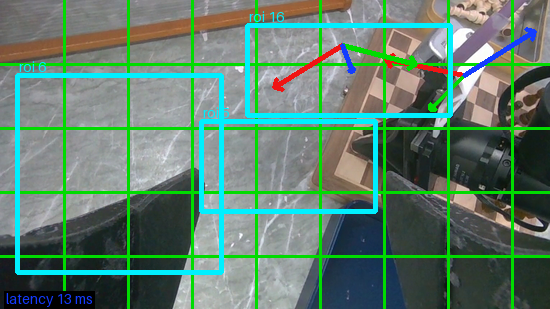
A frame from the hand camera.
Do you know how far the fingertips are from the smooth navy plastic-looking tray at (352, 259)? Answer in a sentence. The smooth navy plastic-looking tray at (352, 259) is located 10.0 inches from the end effector's fingertips.
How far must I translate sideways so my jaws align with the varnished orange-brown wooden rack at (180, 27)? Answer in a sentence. With respect to the gripper tips, the lateral displacement of the varnished orange-brown wooden rack at (180, 27) is 6.6 inches left.
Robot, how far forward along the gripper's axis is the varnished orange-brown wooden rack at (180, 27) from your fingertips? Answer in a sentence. Looking down the gripper's axis, the fingertips are behind the varnished orange-brown wooden rack at (180, 27) by 11.9 inches.
